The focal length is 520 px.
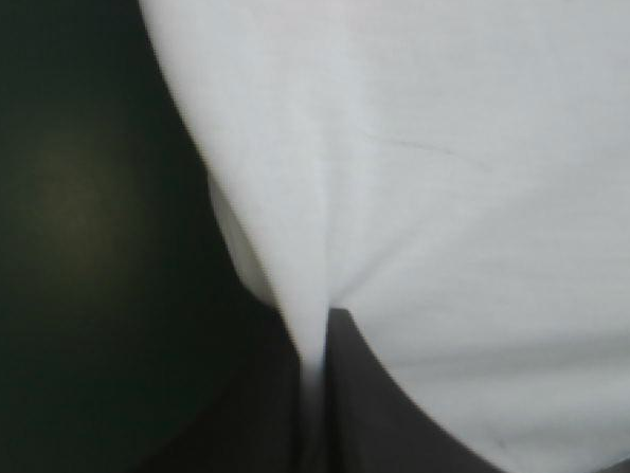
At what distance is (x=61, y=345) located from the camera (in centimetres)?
19.5

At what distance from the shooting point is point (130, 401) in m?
0.199

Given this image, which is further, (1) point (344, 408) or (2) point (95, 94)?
(2) point (95, 94)

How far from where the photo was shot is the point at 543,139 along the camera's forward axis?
184 mm

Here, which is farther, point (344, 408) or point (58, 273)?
point (58, 273)

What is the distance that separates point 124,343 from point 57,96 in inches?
3.58

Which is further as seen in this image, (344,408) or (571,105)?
(571,105)

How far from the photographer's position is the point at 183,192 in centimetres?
18.6

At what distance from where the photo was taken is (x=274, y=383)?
8.6 cm

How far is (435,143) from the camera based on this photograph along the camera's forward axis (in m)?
0.179

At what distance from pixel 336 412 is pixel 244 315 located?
0.116 metres

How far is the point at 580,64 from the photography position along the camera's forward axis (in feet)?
0.608

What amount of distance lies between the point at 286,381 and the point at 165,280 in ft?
0.382

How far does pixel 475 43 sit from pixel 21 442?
0.722 ft

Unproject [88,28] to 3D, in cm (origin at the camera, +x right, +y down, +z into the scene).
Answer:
(-7.7, -7.1, 17.5)

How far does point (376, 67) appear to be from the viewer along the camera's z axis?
17.6 cm

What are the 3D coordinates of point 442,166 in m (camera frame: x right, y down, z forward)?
(0.043, -0.024, 0.178)

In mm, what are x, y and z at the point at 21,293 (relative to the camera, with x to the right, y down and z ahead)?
(-106, 21, 191)

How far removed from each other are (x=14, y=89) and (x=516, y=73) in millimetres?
174

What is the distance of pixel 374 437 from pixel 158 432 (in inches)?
6.05

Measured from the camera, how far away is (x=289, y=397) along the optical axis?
0.084 m
